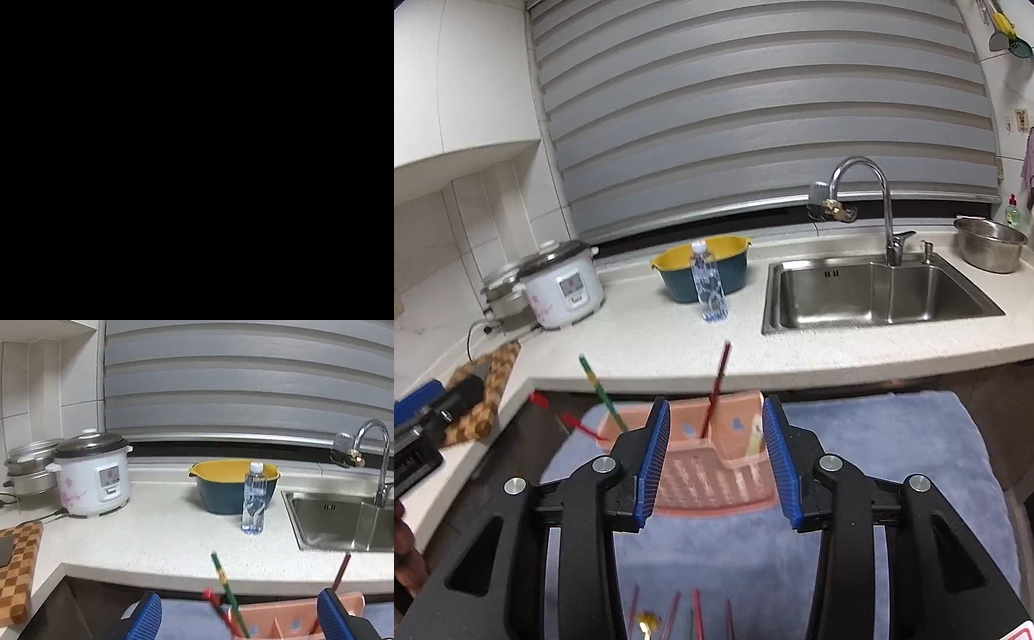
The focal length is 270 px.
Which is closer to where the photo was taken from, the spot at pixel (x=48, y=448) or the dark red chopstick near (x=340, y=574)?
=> The dark red chopstick near (x=340, y=574), it seems.
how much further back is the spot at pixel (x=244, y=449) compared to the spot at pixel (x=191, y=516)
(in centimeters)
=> Approximately 31.5 cm.
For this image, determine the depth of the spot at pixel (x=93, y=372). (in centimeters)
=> I'd estimate 102.4 cm.
